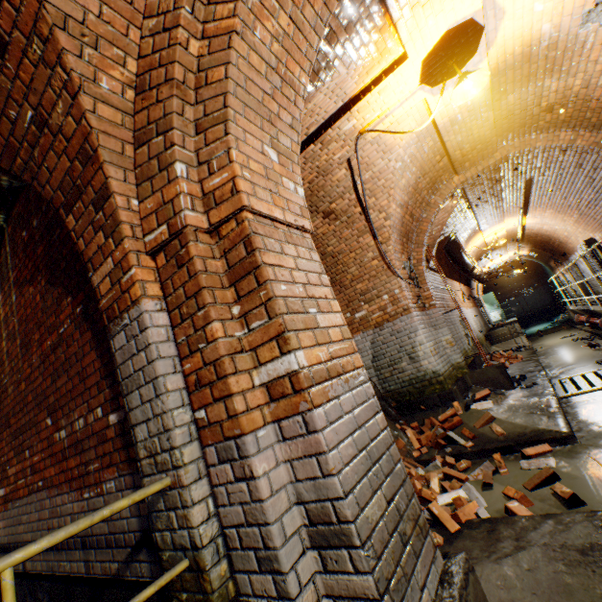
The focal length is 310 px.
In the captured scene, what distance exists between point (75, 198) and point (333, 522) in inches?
94.7

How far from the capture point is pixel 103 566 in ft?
7.83

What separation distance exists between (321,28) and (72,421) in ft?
12.3

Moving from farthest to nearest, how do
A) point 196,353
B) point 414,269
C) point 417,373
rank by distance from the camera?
point 414,269 > point 417,373 > point 196,353

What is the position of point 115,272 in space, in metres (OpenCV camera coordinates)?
(-1.13, -0.18, 1.88)

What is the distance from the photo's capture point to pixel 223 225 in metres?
1.74

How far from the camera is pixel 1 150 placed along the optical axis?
215cm

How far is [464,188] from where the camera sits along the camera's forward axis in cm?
751

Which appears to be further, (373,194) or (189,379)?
(373,194)

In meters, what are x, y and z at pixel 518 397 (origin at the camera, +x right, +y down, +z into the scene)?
(3.96, 1.76, 5.58)

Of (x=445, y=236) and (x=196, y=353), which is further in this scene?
(x=445, y=236)

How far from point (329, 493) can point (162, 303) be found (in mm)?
1334

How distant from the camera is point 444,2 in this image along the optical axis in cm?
309

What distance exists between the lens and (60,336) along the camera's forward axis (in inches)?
116

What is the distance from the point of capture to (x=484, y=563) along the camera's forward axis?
2.06 meters

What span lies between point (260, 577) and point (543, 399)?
5647 millimetres

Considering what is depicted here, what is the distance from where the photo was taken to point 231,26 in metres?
1.71

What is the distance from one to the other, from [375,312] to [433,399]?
1987 millimetres

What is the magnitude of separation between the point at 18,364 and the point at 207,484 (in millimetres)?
3559

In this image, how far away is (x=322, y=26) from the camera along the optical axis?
2.13 metres

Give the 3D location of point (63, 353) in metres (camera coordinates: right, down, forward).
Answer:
(-2.23, 0.49, 2.90)

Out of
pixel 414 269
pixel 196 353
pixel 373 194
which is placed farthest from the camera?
pixel 414 269

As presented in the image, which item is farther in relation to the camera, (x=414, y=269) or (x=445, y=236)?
(x=445, y=236)
